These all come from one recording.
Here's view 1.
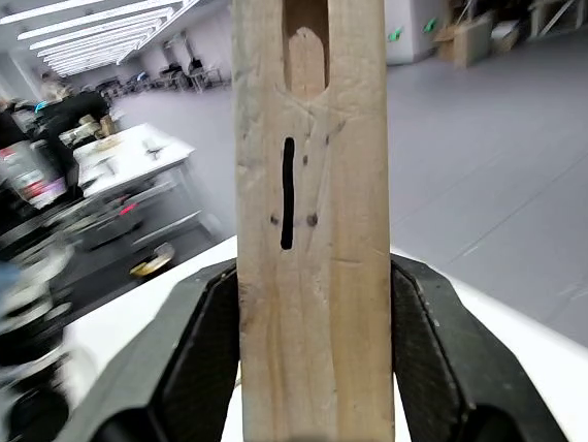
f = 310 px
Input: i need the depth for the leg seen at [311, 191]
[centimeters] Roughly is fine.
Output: About 8 centimetres.
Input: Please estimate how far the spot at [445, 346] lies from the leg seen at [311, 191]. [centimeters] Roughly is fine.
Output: About 5 centimetres.
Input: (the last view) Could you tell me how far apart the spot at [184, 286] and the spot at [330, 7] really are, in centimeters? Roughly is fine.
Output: About 8 centimetres.
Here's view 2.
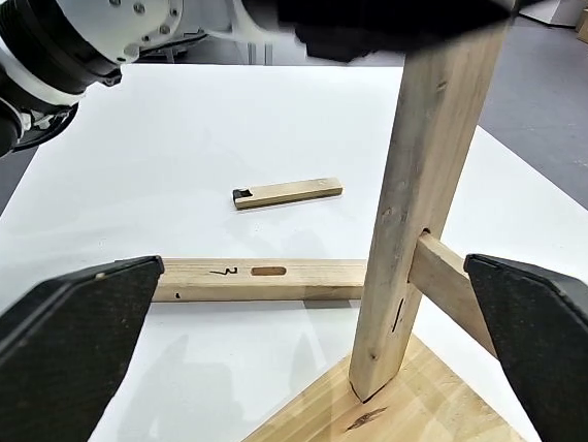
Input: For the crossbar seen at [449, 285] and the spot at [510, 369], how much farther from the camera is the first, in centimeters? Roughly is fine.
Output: About 7 centimetres.
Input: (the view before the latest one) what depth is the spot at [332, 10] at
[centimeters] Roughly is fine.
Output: About 8 centimetres.
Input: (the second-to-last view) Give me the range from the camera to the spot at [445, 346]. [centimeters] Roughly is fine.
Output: About 5 centimetres.
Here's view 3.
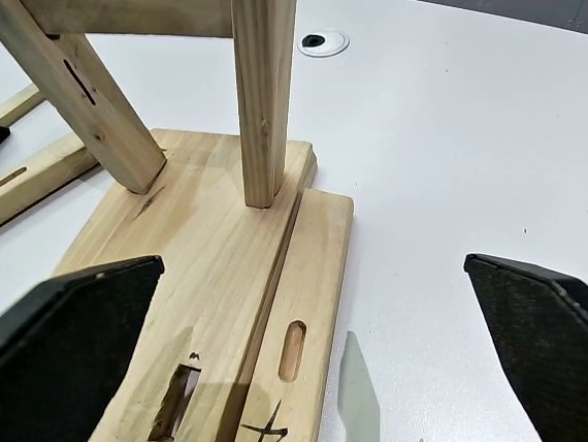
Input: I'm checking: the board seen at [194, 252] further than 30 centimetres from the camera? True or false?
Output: False.
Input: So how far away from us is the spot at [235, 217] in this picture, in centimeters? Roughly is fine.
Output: About 21 centimetres.
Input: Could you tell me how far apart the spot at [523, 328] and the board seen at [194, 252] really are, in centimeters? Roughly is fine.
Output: About 17 centimetres.
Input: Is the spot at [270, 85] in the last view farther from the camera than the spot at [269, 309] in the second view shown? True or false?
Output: False.
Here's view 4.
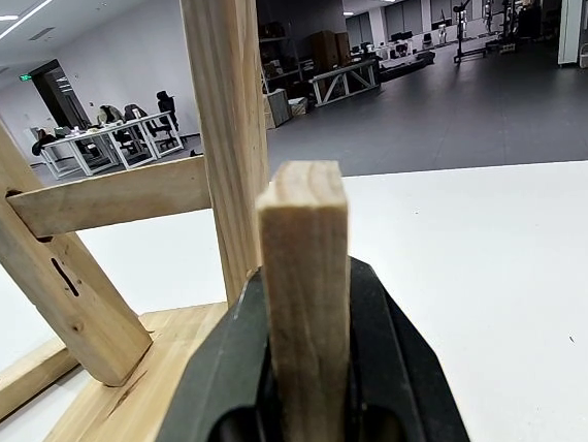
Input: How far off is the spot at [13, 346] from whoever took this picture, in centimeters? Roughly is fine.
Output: About 32 centimetres.
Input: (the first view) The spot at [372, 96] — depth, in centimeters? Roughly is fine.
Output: About 8 centimetres.
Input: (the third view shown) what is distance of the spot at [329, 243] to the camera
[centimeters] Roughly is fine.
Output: About 19 centimetres.
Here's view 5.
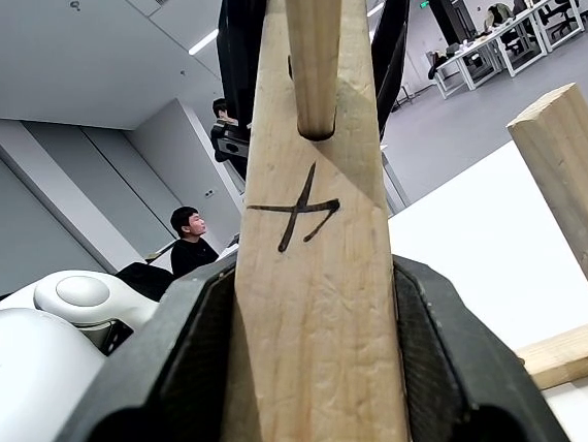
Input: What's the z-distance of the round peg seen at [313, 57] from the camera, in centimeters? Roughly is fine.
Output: About 8 centimetres.
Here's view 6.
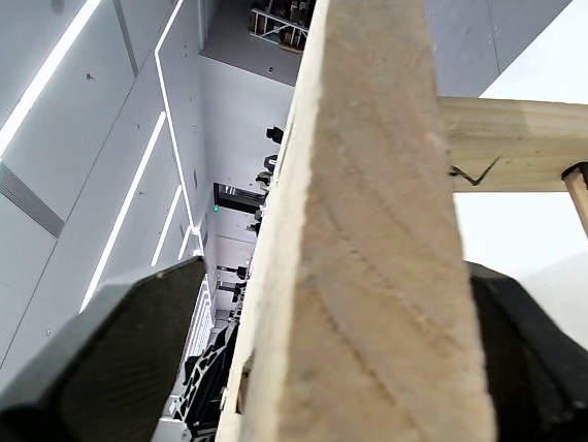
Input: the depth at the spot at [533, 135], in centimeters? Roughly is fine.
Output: About 11 centimetres.
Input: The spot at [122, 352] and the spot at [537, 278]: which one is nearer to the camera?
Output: The spot at [122, 352].
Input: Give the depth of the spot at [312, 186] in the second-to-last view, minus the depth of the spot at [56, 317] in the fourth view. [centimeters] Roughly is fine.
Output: -9 centimetres.
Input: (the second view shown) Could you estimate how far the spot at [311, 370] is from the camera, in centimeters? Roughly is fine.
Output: About 24 centimetres.
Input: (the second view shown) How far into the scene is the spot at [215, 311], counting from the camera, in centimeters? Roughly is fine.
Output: About 28 centimetres.
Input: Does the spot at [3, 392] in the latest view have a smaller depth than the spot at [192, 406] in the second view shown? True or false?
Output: True.
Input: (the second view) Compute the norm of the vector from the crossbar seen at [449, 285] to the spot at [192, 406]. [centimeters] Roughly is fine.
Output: About 19 centimetres.
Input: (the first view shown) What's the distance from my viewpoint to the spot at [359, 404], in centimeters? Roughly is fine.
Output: About 8 centimetres.
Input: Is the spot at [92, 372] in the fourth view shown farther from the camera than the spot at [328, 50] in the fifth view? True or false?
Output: True.
